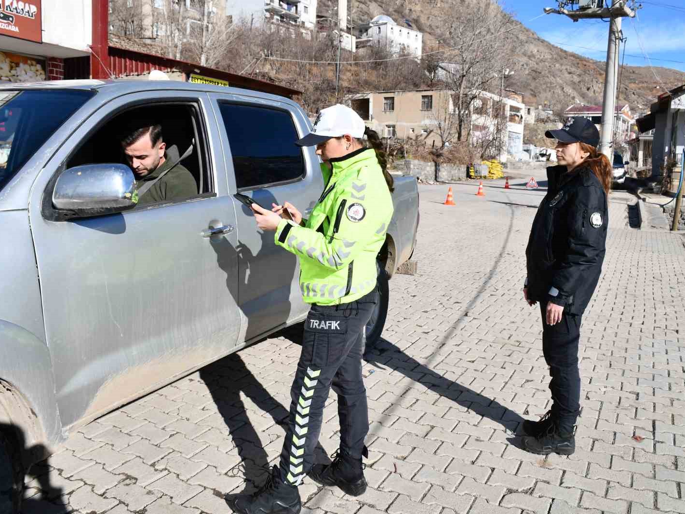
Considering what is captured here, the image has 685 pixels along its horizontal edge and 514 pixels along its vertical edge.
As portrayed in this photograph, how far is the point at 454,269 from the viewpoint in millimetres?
9248

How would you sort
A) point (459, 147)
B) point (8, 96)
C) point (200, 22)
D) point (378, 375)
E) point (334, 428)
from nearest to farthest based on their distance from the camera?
point (8, 96) → point (334, 428) → point (378, 375) → point (200, 22) → point (459, 147)

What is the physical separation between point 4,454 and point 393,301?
5.23 m

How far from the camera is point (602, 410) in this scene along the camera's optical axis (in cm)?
418

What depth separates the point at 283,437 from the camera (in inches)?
143

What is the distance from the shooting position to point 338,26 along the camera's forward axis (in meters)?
49.5

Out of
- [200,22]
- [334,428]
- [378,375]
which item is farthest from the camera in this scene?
[200,22]

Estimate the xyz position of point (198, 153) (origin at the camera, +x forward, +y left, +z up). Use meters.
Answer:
(3.45, 0.83, 0.60)

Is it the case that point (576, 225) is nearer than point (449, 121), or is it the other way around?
point (576, 225)

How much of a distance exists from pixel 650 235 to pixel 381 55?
62.8 m

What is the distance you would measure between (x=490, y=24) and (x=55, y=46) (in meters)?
41.1

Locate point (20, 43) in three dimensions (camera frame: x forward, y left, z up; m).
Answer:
(10.31, 5.53, 3.68)

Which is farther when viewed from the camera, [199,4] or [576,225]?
[199,4]

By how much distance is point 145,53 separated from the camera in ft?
45.3

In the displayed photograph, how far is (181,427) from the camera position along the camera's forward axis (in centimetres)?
372

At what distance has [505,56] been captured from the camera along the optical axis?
161 feet

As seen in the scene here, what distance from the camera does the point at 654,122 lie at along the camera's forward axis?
4108cm

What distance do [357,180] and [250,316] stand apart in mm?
1371

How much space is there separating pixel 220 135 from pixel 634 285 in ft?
23.1

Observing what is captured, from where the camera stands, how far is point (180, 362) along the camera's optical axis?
310 centimetres

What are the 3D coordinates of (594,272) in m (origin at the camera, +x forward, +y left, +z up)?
(3.24, -1.38, -0.08)

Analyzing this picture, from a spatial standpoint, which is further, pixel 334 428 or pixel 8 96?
pixel 334 428

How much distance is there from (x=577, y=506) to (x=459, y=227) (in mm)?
11817
